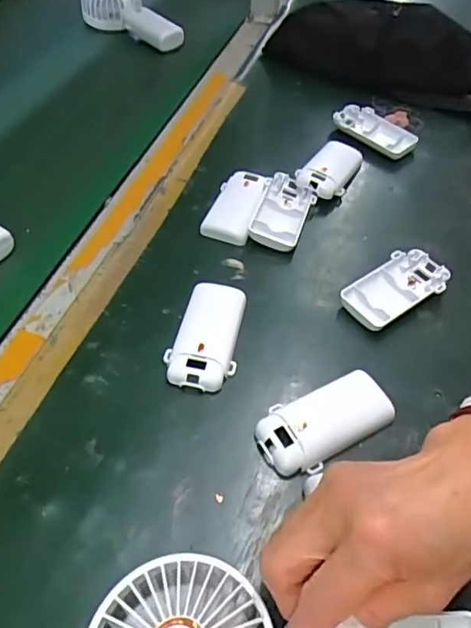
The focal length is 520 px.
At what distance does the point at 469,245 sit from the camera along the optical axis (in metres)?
0.491

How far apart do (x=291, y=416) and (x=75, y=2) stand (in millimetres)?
756

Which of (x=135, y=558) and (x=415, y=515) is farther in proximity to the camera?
(x=135, y=558)

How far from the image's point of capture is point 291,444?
0.335m

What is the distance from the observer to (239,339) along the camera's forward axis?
15.77 inches

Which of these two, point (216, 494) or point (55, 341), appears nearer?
point (216, 494)

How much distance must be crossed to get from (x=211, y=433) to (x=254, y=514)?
6.0 centimetres

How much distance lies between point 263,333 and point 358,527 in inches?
8.15

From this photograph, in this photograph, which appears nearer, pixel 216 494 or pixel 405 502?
pixel 405 502

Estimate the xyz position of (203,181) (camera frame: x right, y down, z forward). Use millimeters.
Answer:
(-33, -137, 537)

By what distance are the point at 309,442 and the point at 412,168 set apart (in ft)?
1.228

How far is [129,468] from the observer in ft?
1.108

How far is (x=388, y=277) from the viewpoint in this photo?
1.452 feet

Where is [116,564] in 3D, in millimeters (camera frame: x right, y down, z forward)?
(-67, 141, 299)

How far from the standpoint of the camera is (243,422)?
361 millimetres

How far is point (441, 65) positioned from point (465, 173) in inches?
6.41

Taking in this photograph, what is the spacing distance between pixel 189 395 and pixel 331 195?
25.8cm

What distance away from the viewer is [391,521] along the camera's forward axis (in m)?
0.218

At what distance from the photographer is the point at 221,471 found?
337 mm

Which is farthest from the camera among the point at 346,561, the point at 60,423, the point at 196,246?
the point at 196,246

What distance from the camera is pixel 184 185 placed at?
52.7cm

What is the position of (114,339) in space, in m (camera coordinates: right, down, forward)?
(-0.092, 0.020, 0.398)

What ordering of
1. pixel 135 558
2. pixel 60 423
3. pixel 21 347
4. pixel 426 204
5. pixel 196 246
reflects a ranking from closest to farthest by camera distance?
1. pixel 135 558
2. pixel 60 423
3. pixel 21 347
4. pixel 196 246
5. pixel 426 204
